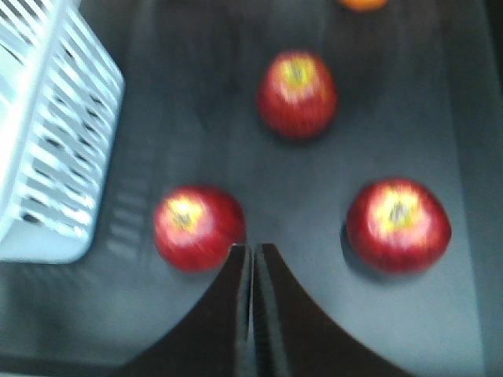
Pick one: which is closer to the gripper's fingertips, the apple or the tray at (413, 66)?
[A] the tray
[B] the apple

B

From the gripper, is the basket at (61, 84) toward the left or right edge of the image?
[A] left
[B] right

A

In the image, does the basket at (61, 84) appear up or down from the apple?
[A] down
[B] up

B

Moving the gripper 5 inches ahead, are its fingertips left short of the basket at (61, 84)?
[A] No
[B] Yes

B

